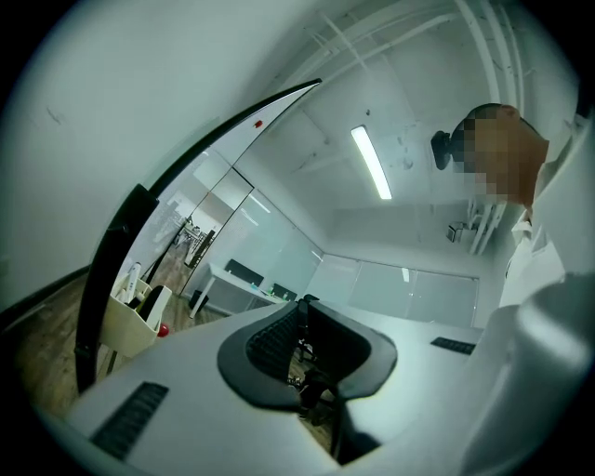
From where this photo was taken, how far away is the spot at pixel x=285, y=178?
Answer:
Approx. 2864 mm
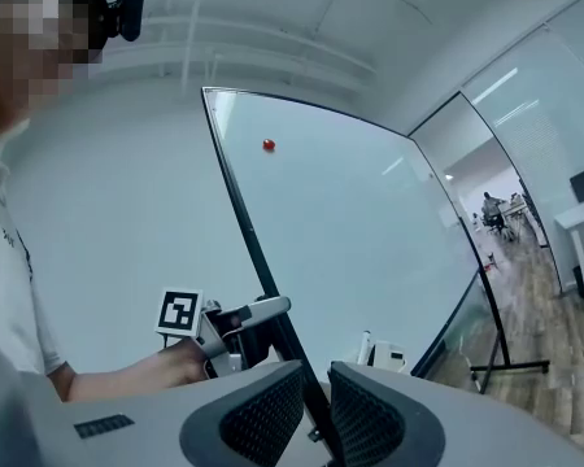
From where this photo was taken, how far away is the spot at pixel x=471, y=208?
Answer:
Approx. 1762 mm
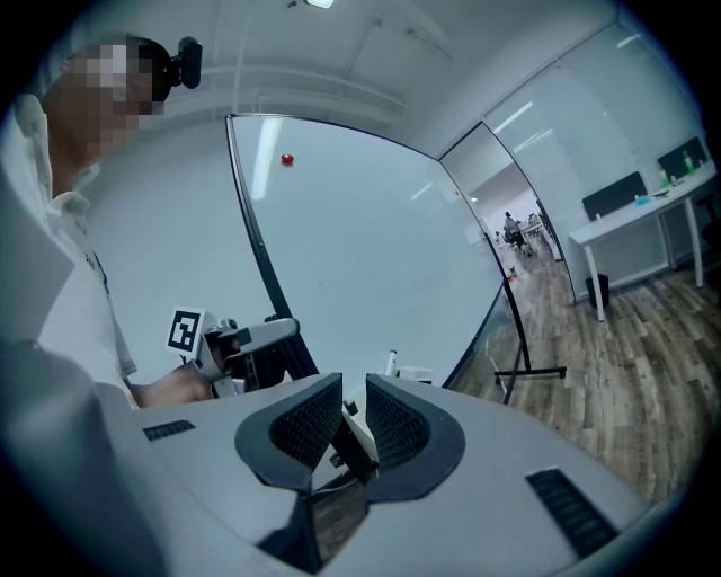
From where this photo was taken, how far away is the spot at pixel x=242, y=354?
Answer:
Approx. 194 mm
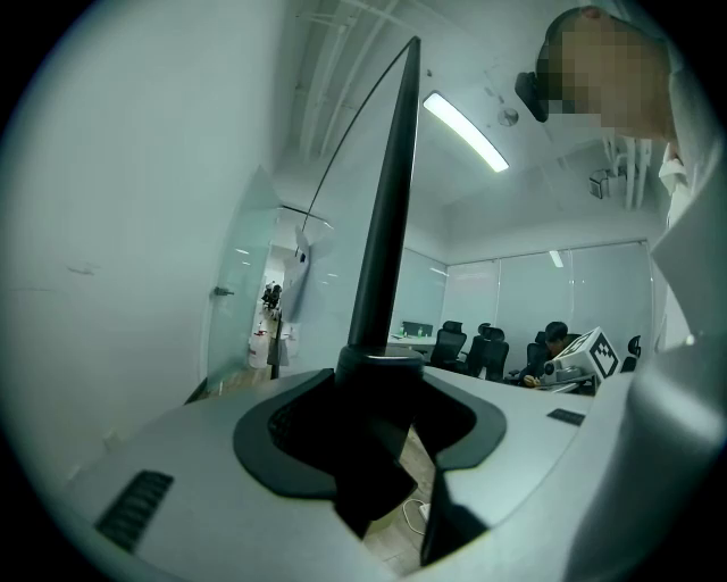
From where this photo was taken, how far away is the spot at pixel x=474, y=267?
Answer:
Approx. 2666 mm
